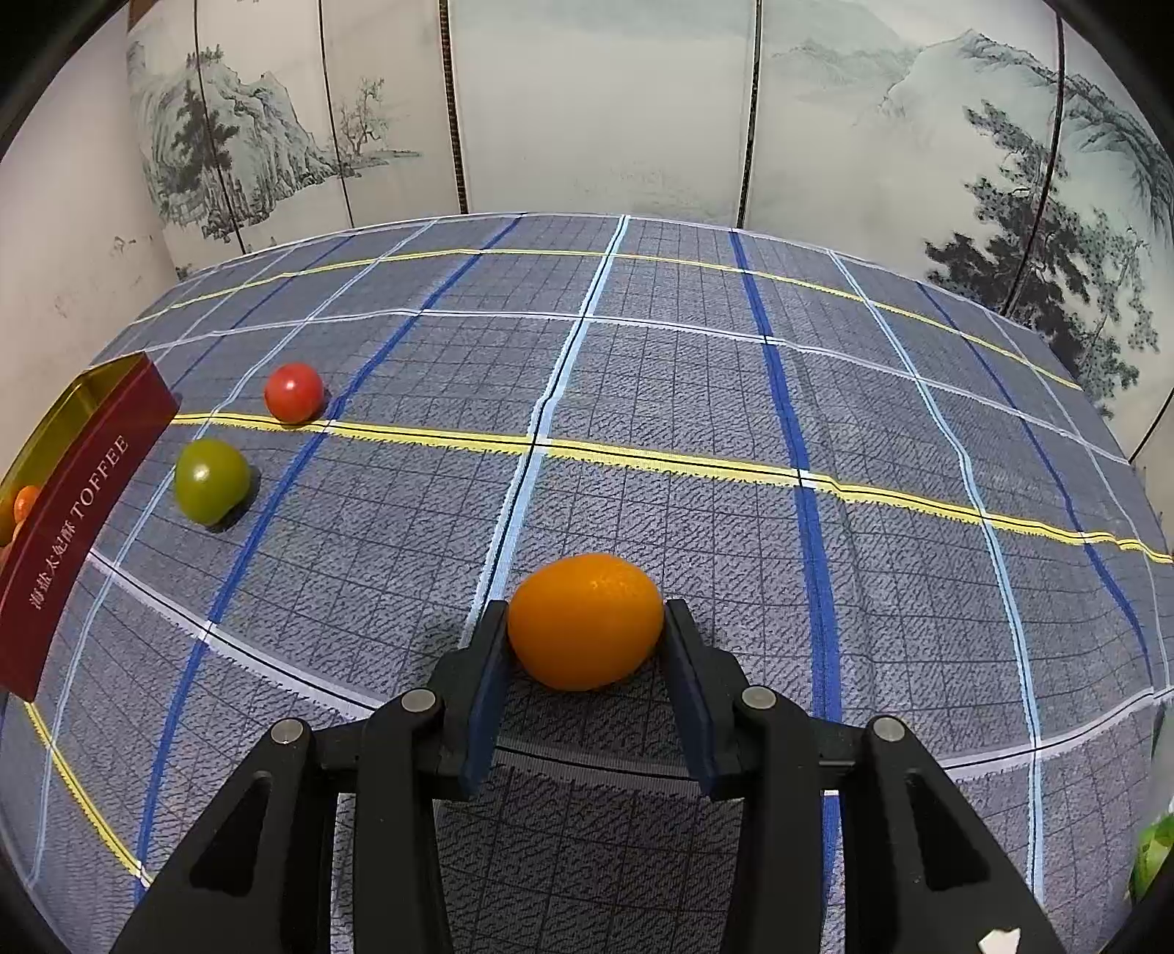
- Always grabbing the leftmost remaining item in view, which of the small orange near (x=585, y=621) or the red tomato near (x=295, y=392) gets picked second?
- the small orange
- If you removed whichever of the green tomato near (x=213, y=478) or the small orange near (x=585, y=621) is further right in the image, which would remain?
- the green tomato
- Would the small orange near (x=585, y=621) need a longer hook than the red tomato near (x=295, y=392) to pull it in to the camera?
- no
